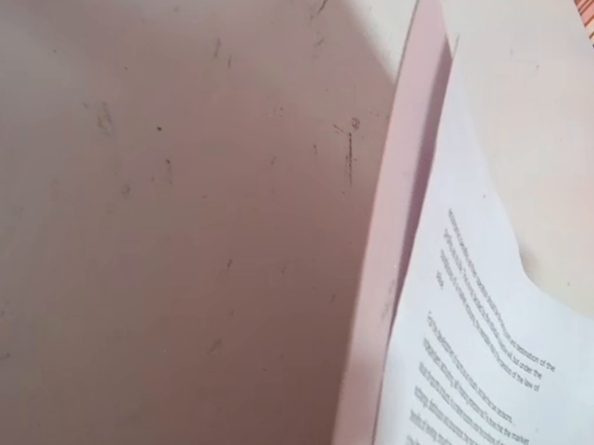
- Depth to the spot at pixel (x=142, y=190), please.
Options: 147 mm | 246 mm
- 147 mm
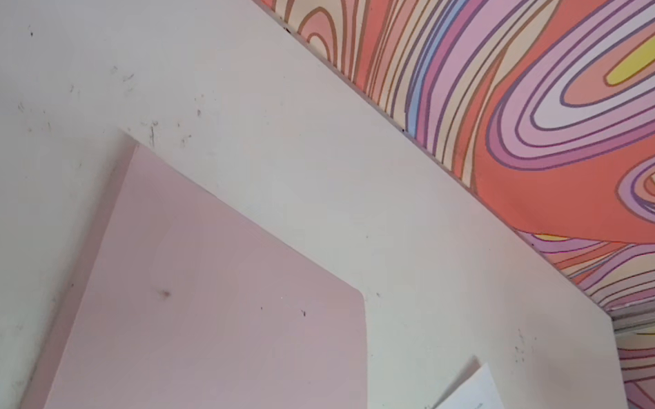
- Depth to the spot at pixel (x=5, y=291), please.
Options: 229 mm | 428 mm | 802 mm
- 229 mm
